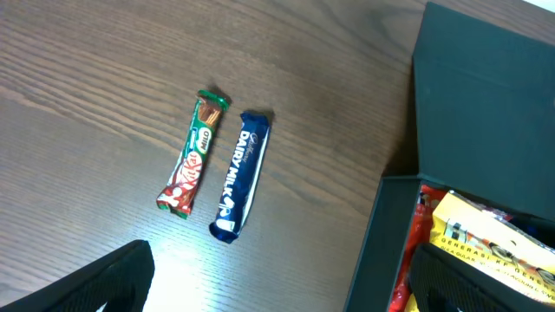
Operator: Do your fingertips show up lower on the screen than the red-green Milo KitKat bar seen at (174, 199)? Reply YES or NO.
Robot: YES
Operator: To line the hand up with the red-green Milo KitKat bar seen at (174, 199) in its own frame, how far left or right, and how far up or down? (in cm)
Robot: Left by 11.1 centimeters, down by 10.1 centimeters
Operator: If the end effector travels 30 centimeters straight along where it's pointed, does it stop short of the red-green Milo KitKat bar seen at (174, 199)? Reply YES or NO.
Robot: NO
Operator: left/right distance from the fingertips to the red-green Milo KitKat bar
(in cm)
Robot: Left by 11.1 centimeters
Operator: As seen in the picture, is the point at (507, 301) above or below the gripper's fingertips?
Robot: Below
